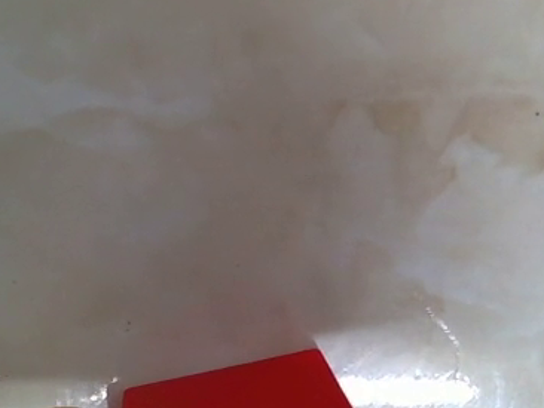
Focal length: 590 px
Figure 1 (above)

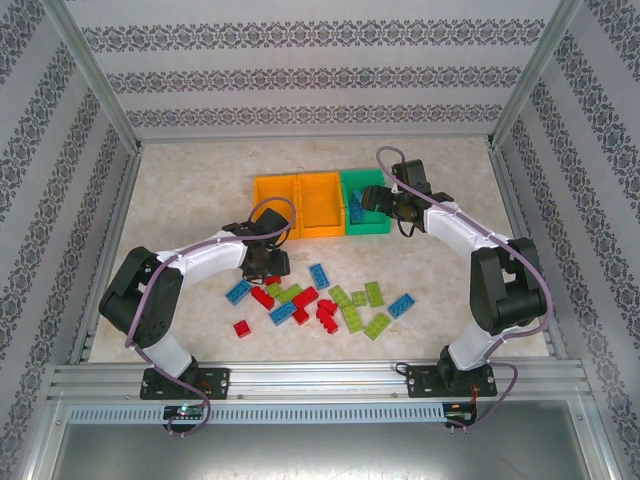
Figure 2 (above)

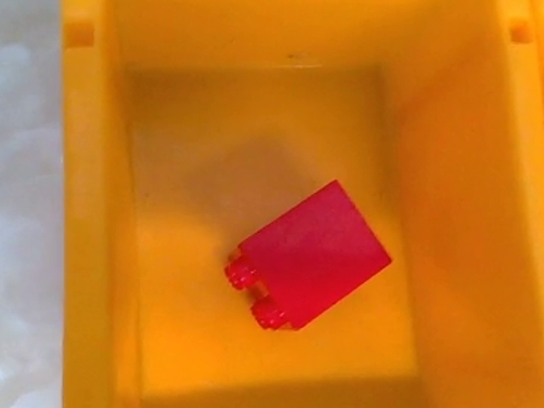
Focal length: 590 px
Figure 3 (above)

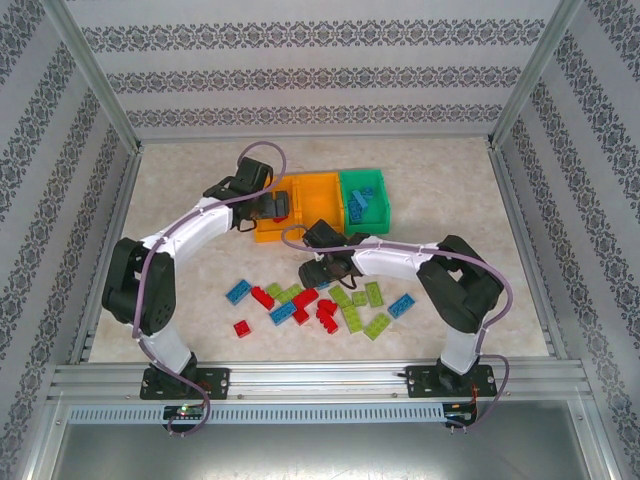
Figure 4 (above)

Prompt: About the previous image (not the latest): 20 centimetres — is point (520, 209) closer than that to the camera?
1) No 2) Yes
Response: 2)

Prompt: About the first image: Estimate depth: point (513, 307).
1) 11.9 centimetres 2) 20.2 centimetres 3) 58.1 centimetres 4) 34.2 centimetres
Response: 1)

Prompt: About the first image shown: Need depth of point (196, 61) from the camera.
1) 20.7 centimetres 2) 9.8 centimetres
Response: 2)

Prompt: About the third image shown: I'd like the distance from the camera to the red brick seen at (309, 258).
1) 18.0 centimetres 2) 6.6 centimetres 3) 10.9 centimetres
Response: 1)

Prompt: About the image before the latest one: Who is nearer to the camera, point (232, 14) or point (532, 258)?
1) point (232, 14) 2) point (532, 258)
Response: 2)

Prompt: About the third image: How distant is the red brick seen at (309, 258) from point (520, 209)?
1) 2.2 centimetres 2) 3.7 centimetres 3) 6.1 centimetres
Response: 3)

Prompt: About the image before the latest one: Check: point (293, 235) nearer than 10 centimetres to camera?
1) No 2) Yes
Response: 1)

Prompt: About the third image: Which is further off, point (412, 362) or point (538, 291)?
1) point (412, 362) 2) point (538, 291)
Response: 1)

